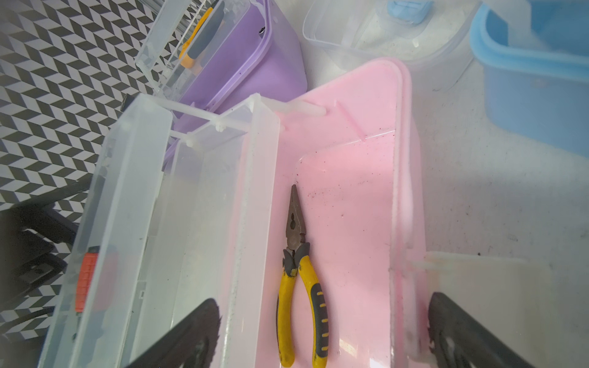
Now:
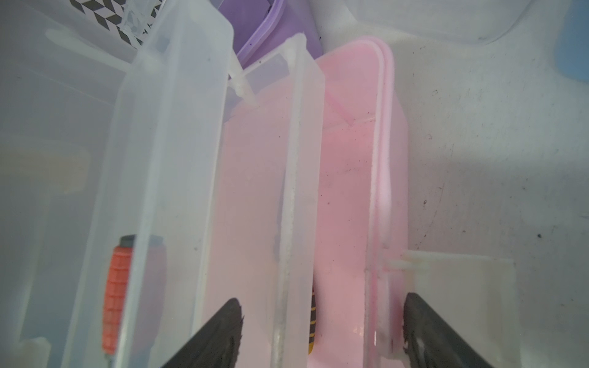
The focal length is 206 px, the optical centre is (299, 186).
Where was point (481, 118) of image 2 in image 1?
[435, 155]
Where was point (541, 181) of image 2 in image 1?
[482, 210]
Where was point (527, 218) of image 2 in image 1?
[472, 241]
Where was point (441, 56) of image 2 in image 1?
hidden
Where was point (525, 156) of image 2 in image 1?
[469, 188]
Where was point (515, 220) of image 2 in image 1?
[463, 242]
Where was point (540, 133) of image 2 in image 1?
[480, 169]
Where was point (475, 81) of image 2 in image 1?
[430, 124]
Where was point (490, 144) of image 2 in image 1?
[443, 177]
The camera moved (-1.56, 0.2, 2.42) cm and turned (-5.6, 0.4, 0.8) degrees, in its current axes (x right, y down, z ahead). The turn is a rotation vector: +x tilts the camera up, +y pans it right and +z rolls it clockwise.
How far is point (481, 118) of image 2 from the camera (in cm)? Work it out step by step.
Same point in image 1: (435, 155)
Lens distortion: small
Without the rotation = (435, 155) rotated by (5.6, -0.4, -0.8) degrees = (435, 132)
Shift in x = 435 − 481 = -46 px
Pixels from centre = 435 − 299 = 136 px
Depth = (focal length × move right − pixels from centre × move ahead) / shift = (206 × (-1.56) − 136 × 2.42) / (-46) = (-321.36 − 329.12) / (-46) = -650.48 / (-46) = 14.1 cm
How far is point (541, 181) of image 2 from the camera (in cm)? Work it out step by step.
Same point in image 1: (482, 210)
Lens distortion: small
Without the rotation = (482, 210) rotated by (5.6, -0.4, -0.8) degrees = (479, 187)
Shift in x = 479 − 541 = -62 px
Pixels from centre = 479 − 299 = 180 px
Depth = (focal length × move right − pixels from centre × move ahead) / shift = (206 × (-1.56) − 180 × 2.42) / (-62) = (-321.36 − 435.6) / (-62) = -756.96 / (-62) = 12.2 cm
